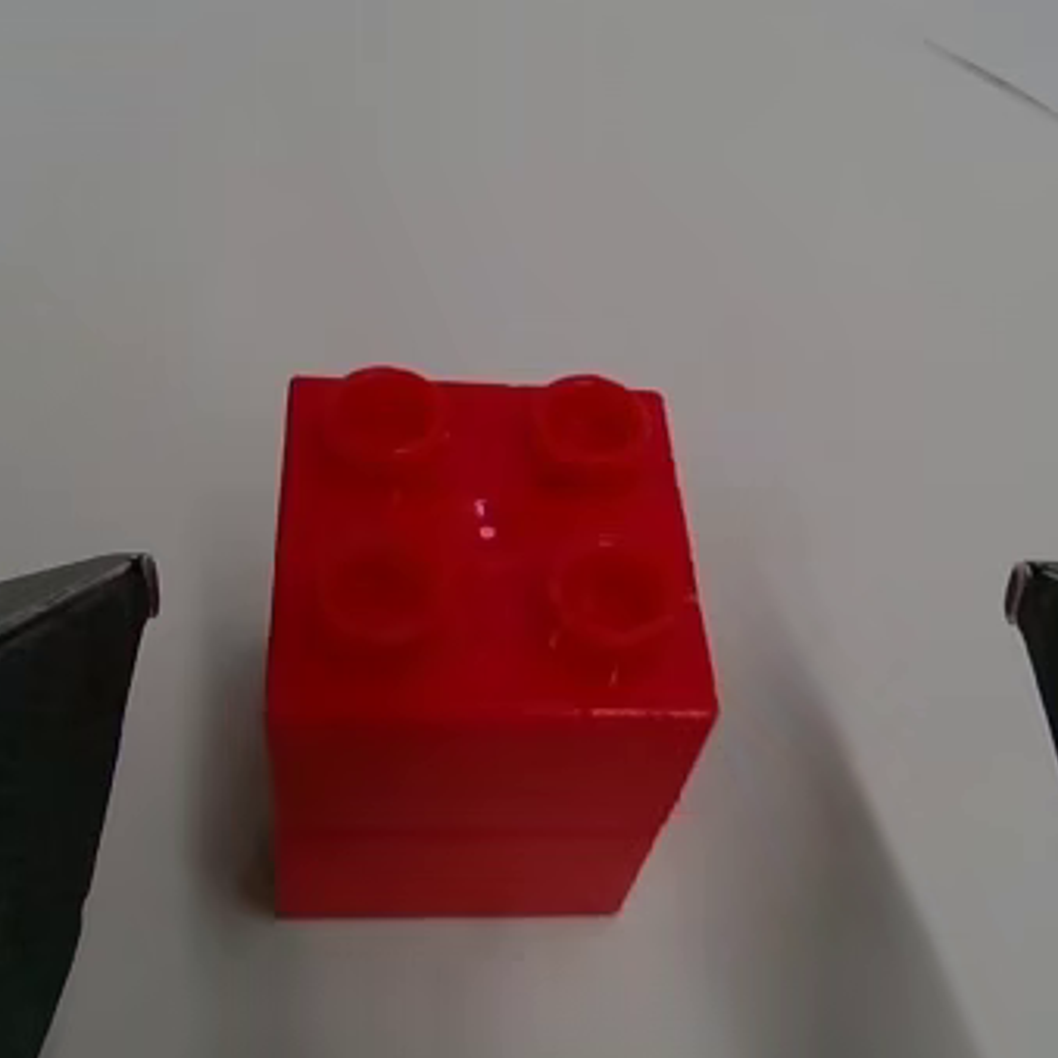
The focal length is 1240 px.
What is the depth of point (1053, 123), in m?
0.216
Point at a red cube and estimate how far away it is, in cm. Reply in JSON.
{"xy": [485, 638], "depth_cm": 9.1}
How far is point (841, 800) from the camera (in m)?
0.124
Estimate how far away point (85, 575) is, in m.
0.089
